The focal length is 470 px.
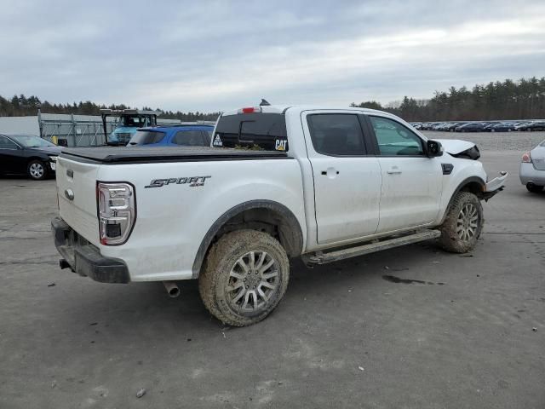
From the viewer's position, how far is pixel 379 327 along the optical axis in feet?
13.1

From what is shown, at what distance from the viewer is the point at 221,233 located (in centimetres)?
408

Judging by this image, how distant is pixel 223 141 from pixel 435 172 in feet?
8.37

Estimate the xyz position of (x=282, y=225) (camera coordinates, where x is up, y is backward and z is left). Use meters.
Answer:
(-0.19, -4.34, -0.09)

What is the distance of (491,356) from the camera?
3.46m

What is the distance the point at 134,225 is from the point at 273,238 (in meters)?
1.33

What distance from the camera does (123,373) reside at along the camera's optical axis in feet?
10.9

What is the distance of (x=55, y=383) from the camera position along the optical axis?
3.21m

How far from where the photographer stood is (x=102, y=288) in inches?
199

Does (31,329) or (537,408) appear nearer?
(537,408)

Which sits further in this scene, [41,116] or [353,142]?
[41,116]

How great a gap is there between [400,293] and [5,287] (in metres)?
4.19

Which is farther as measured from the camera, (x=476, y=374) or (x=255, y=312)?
(x=255, y=312)

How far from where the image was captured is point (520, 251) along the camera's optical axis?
6.21 m

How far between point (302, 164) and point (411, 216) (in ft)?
5.72

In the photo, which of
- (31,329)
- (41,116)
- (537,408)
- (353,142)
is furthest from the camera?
(41,116)

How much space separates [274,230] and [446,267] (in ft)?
8.01

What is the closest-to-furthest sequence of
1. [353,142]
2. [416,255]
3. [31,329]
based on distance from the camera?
[31,329] → [353,142] → [416,255]

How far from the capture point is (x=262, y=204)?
13.0 feet

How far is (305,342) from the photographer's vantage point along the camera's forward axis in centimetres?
374

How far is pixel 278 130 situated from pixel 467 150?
9.98 ft

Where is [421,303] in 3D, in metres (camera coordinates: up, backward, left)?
(-0.95, -4.49, -1.43)

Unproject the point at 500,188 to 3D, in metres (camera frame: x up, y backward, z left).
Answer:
(0.23, -6.83, -3.33)
